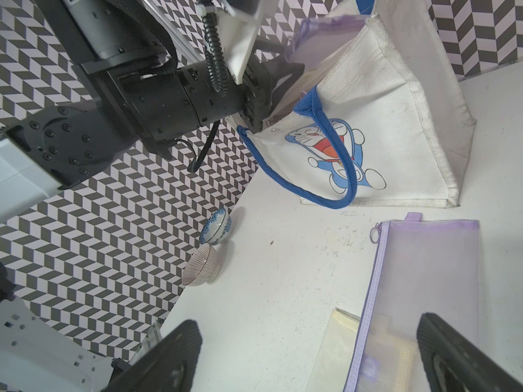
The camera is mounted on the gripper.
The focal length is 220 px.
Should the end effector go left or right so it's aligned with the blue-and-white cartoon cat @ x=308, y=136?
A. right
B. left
A
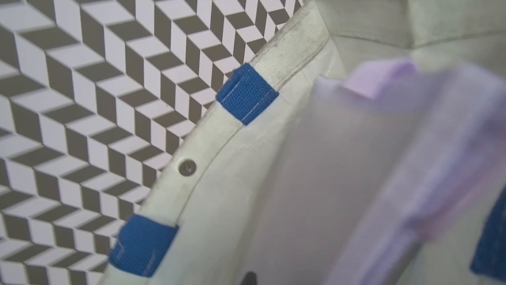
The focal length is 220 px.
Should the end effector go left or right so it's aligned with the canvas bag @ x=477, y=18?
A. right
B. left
A
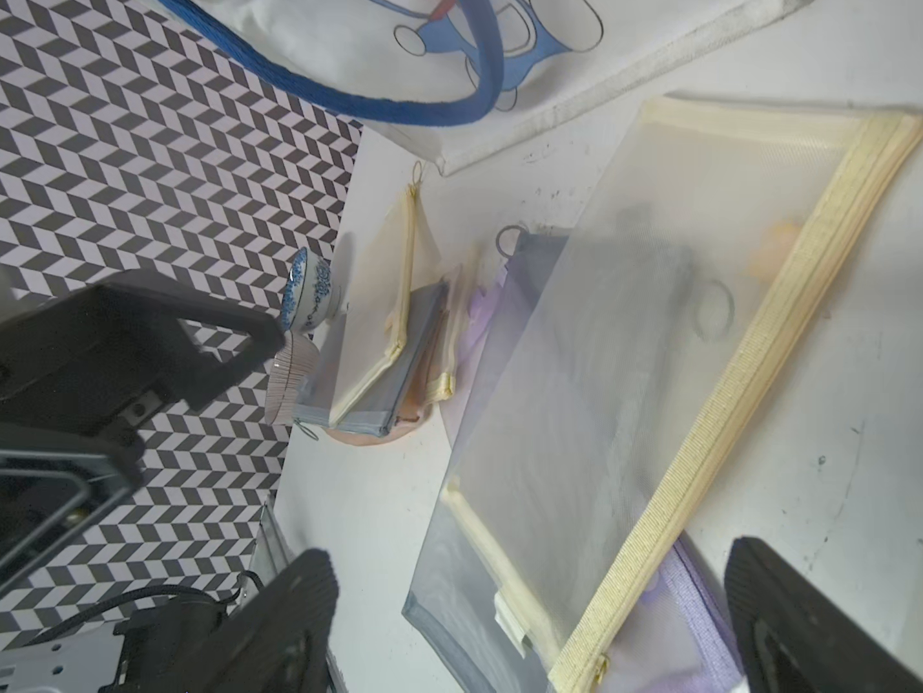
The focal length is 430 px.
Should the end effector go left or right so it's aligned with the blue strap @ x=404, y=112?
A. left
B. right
A
